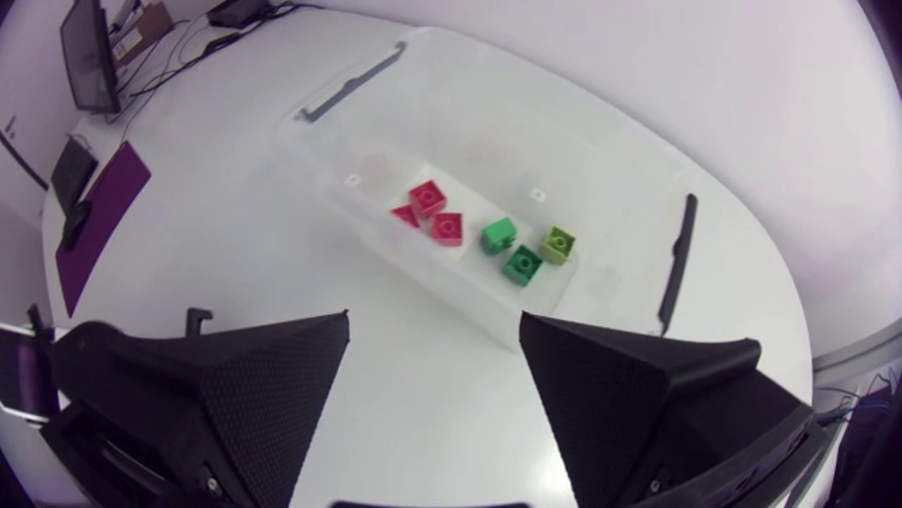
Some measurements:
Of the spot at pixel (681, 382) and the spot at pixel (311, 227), the spot at pixel (311, 227) is lower.
